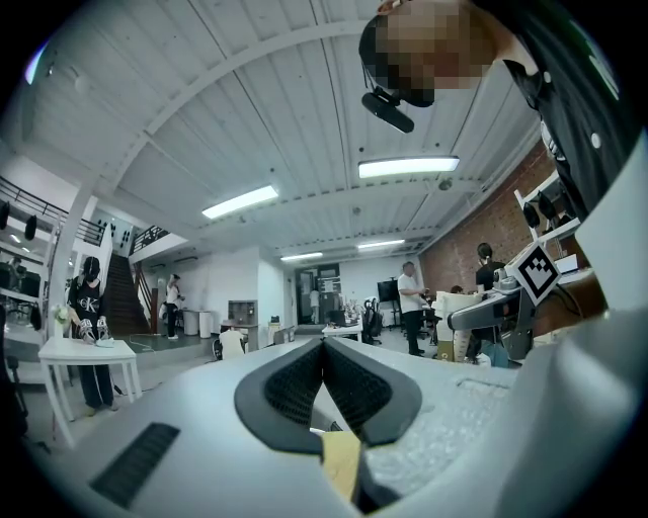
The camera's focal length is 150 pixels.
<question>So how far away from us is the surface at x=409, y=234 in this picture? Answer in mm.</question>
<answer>Around 4037 mm</answer>
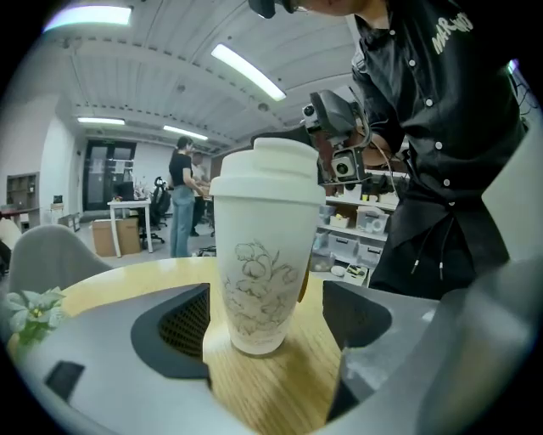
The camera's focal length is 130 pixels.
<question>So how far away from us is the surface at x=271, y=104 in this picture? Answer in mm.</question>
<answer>Around 2150 mm</answer>
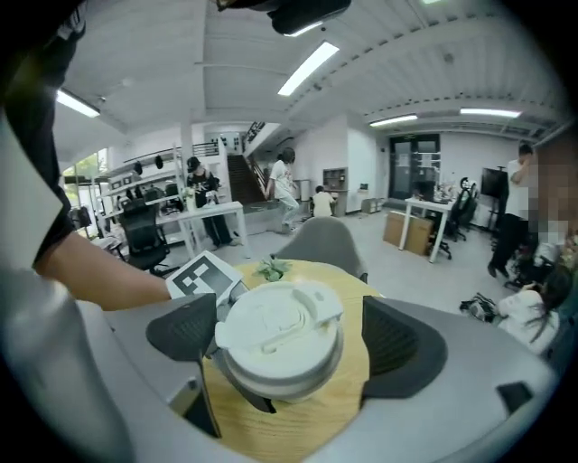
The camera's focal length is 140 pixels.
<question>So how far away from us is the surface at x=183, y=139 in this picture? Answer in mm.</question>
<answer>Around 2314 mm</answer>
